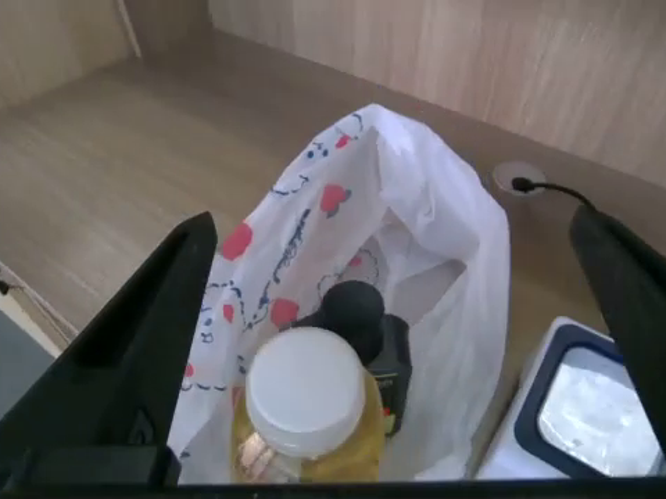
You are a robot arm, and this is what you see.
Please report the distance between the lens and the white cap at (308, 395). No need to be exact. 14 cm
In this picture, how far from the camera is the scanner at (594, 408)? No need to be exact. 25 cm
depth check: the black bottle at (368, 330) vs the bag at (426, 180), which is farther the bag
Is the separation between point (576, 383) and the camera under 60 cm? yes
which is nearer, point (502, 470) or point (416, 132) point (502, 470)
